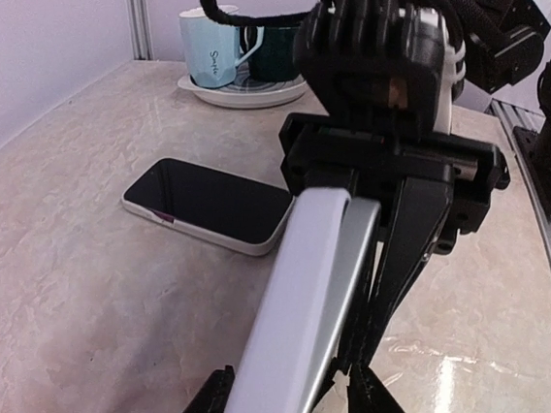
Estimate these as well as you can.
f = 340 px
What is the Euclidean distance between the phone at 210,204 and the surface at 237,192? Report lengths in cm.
Around 2.6 cm.
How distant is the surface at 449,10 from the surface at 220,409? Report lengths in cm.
Around 12.4 cm.
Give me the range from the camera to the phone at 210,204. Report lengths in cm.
Around 28.6 cm.
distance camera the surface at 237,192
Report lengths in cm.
Around 29.7 cm.
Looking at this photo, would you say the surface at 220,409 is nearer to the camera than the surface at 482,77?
Yes.
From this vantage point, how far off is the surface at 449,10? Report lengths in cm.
Around 8.1 cm.
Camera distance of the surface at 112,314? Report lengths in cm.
Around 21.8 cm.
